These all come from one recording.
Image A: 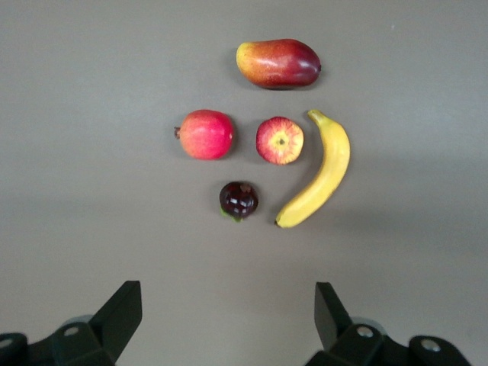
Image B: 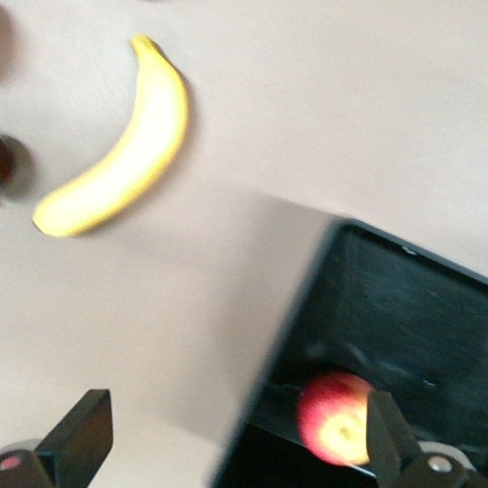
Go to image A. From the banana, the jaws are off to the left as seen in the photo.
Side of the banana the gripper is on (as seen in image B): right
